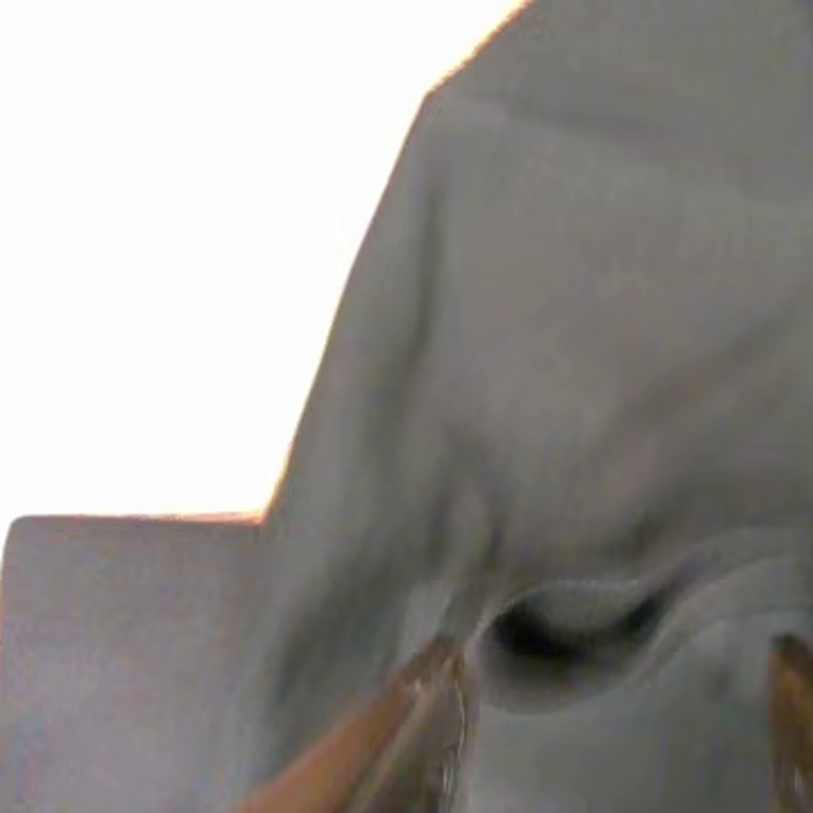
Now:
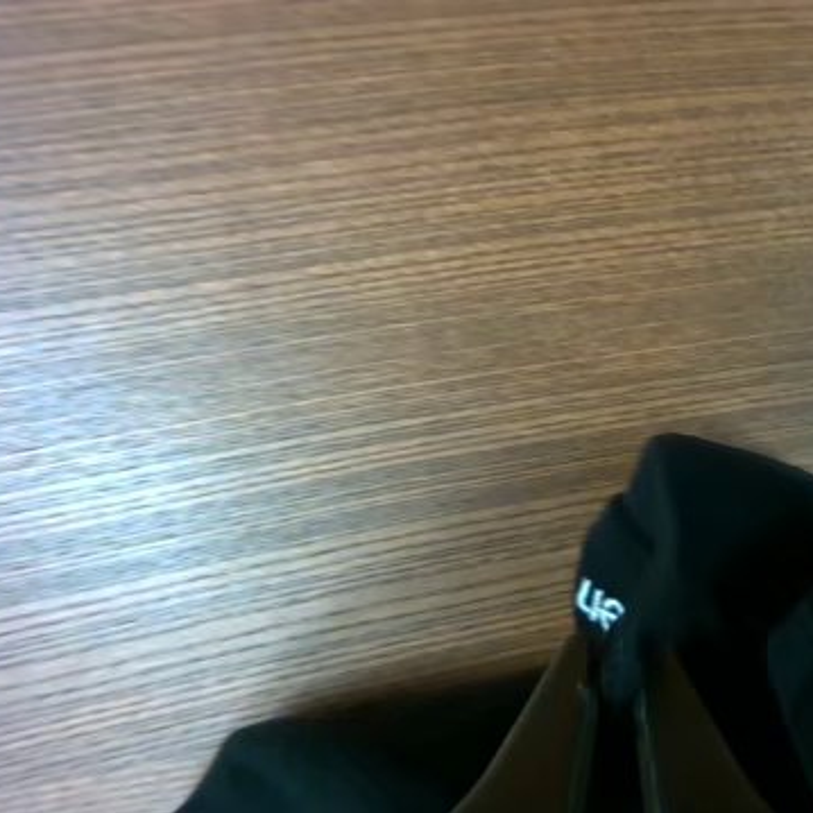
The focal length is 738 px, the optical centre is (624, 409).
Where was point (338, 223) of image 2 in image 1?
out of view
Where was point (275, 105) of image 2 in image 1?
out of view
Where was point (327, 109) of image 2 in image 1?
out of view
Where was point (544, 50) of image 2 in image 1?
out of view
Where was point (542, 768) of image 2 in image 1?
on the gripper
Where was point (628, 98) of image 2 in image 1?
out of view
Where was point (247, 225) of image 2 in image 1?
out of view
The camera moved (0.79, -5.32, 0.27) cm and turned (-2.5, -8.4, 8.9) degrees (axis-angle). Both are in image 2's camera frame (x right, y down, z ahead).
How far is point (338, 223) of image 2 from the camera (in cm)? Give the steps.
Match in image 1: out of view, so can't triangulate
Depth by eye ≈ 18.1 cm
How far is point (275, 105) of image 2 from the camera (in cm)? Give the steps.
Match in image 1: out of view, so can't triangulate
Depth by eye ≈ 18.0 cm
